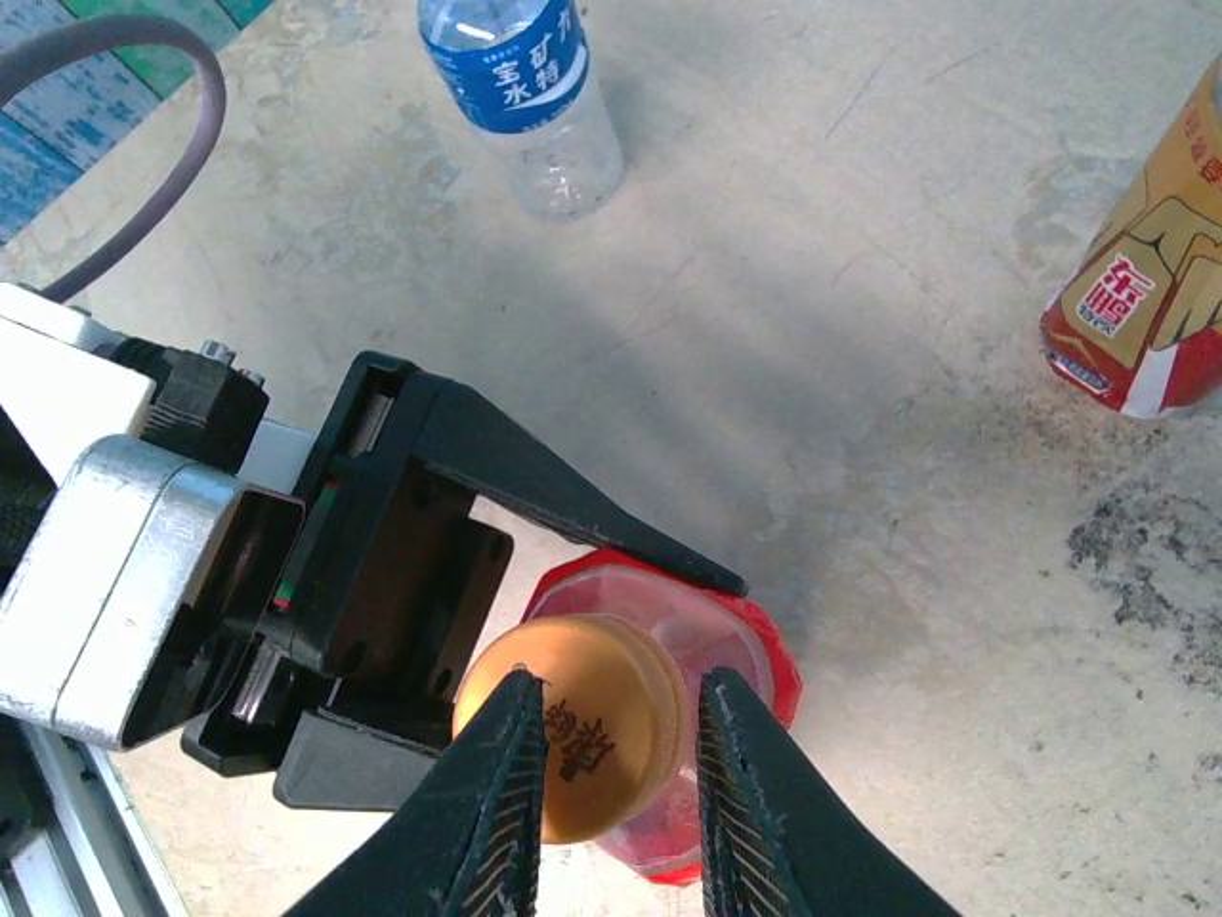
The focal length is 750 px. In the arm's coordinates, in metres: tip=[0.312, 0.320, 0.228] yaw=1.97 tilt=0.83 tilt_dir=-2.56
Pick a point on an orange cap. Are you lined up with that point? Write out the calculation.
Orange cap: at (575, 726)
Going straight down, the gripper lands at: (634, 709)
Offset right in the picture ≈ -0.008 m
Offset up in the picture ≈ -0.003 m
Picture right, in the arm's axes = (cos(yaw), sin(yaw)) = (cos(1.97), sin(1.97)) = (-0.389, 0.921)
Picture up, in the arm's axes = (-sin(yaw), cos(yaw)) = (-0.921, -0.389)
Move = offset right × picture right + offset up × picture up = -0.008 × (-0.389, 0.921) + (-0.003) × (-0.921, -0.389) = (0.006, -0.006) m
New position = tip + move = (0.312, 0.320) + (0.006, -0.006) = (0.318, 0.314) m
Length of the move = √(0.006² + (-0.006)²) = 0.008 m
Lined up (within 0.02 m)? 0.008 < 0.02, so yes
